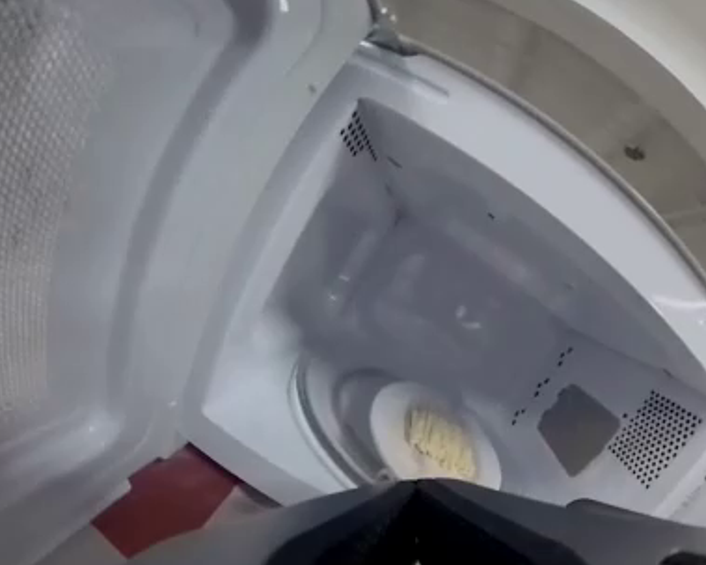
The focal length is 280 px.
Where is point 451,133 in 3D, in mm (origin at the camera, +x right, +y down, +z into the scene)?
(37, -61, 105)

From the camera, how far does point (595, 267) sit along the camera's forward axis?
3.84 inches

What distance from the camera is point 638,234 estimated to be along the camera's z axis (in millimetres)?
86

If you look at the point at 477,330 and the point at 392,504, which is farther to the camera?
the point at 477,330

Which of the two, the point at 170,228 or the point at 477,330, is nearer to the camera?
the point at 170,228

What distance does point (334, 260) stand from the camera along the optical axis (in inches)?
11.89

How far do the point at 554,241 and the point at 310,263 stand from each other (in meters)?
0.19

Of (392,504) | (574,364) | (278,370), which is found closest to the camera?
(392,504)

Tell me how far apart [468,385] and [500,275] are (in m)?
0.16

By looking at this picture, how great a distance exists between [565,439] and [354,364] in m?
0.23

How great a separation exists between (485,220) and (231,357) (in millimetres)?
224

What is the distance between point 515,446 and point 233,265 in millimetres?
345

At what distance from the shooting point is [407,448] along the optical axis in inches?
6.95

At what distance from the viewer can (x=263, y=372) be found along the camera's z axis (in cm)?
19.2

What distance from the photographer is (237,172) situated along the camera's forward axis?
97 mm

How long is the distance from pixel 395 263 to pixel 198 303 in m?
0.28

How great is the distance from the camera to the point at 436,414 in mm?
236

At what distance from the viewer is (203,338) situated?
12.7cm

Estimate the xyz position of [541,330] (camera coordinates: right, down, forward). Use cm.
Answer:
(24.6, 5.6, 31.5)

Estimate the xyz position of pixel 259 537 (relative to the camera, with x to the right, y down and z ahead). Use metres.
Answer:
(-0.028, 0.065, 0.055)

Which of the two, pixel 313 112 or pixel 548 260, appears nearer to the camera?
pixel 313 112

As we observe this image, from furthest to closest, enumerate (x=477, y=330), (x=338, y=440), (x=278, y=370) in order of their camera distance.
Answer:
(x=477, y=330) > (x=278, y=370) > (x=338, y=440)

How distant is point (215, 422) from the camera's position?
0.13 meters
